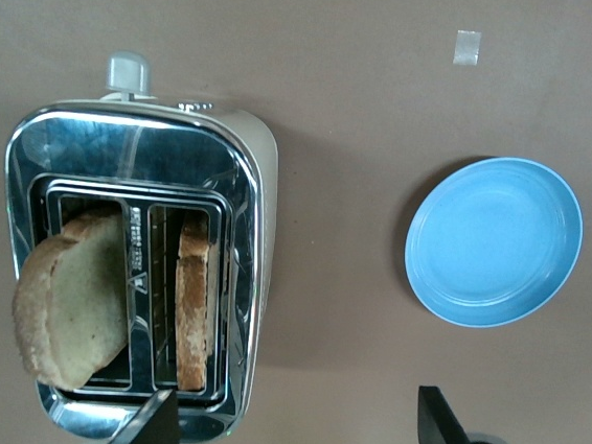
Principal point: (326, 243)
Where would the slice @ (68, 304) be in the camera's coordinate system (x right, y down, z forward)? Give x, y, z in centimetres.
[-15.0, 3.5, 23.3]
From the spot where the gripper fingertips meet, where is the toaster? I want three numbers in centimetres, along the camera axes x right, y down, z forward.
[-8.6, -11.1, 6.8]
